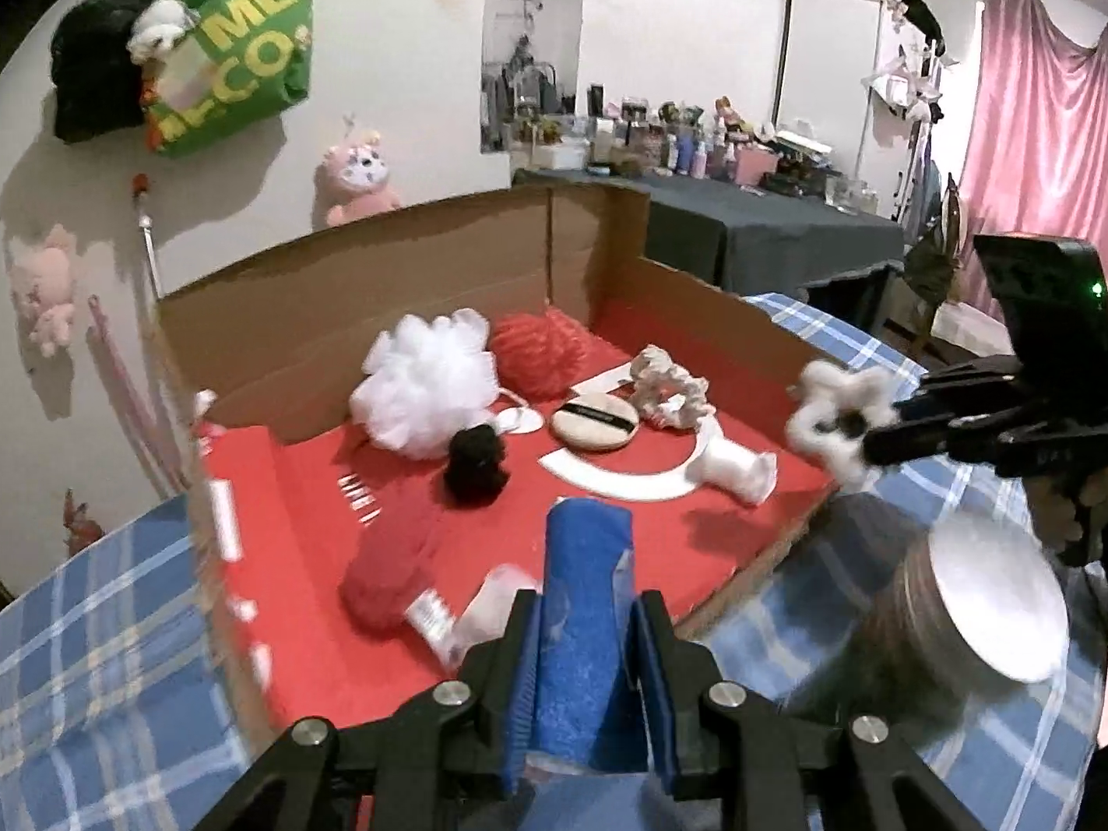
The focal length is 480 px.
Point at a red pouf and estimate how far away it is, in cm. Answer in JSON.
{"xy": [540, 352], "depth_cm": 31.3}
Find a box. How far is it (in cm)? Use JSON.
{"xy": [281, 328], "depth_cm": 24.1}
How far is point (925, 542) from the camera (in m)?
0.106
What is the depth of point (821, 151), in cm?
127.2
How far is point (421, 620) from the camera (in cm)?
19.0
